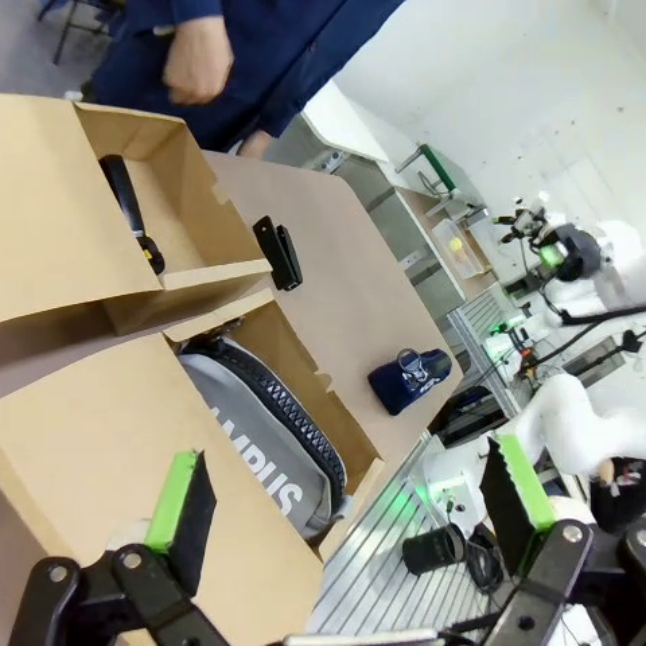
1. Would the box located at column 35, row 236 survive a crop that discards the right half of the image?
(a) no (b) yes
b
2. To grab the box located at column 35, row 236, should the gripper move toward the right or left side of the image?
(a) left (b) right
a
